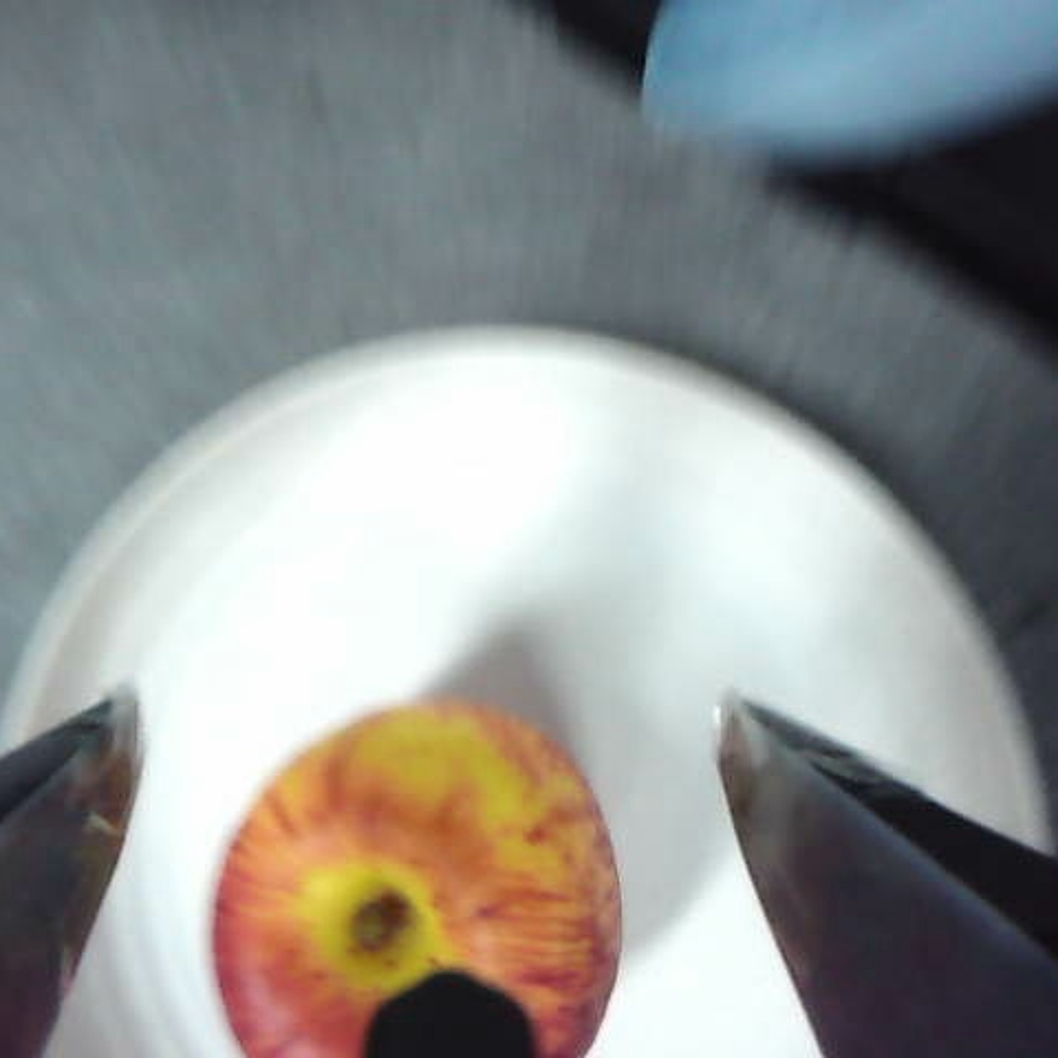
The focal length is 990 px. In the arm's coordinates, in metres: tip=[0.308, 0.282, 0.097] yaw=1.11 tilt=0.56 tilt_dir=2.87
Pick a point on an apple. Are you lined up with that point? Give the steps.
Apple: at (433, 838)
Spot straight below the gripper: (448, 716)
Gap right in the picture ≈ -0.002 m
Gap up in the picture ≈ -0.018 m
Picture right, in the arm's axes = (cos(yaw), sin(yaw)) = (cos(1.11), sin(1.11)) = (0.445, 0.896)
Picture up, in the arm's axes = (-sin(yaw), cos(yaw)) = (-0.896, 0.445)
Move = gap right × picture right + gap up × picture up = -0.002 × (0.445, 0.896) + (-0.018) × (-0.896, 0.445) = (0.015, -0.010) m
New position = tip + move = (0.308, 0.282) + (0.015, -0.010) = (0.323, 0.272) m
Distance to move = √(0.015² + (-0.010)²) = 0.018 m
Lined up (within 0.02 m)? 0.018 < 0.02, so yes
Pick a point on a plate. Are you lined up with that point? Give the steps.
Plate: at (560, 527)
Spot straight below the gripper: (448, 716)
Gap right in the picture ≈ 0.018 m
Gap up in the picture ≈ 0.039 m
Picture right, in the arm's axes = (cos(yaw), sin(yaw)) = (cos(1.11), sin(1.11)) = (0.445, 0.896)
Picture up, in the arm's axes = (-sin(yaw), cos(yaw)) = (-0.896, 0.445)
Move = gap right × picture right + gap up × picture up = 0.018 × (0.445, 0.896) + 0.039 × (-0.896, 0.445) = (-0.027, 0.033) m
New position = tip + move = (0.308, 0.282) + (-0.027, 0.033) = (0.281, 0.315) m
Distance to move = √((-0.027)² + 0.033²) = 0.043 m
Lined up (within 0.02 m)? 0.043 ≥ 0.02, so no
